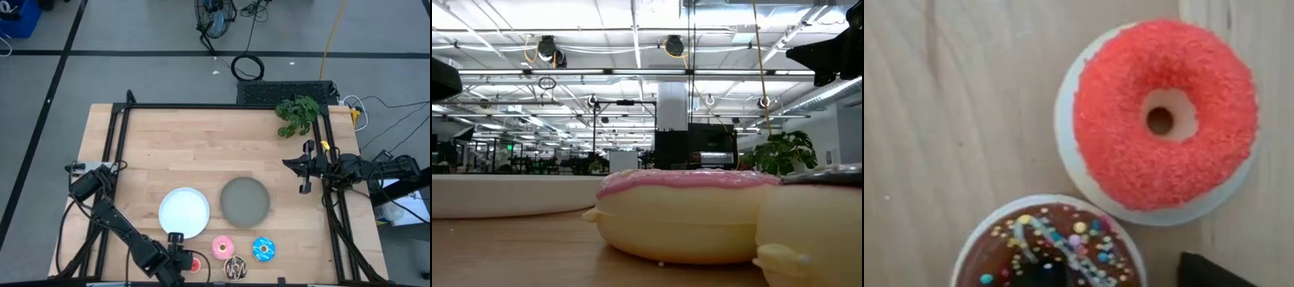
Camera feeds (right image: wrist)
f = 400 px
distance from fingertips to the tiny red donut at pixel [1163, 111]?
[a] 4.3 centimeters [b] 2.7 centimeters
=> [a] 4.3 centimeters
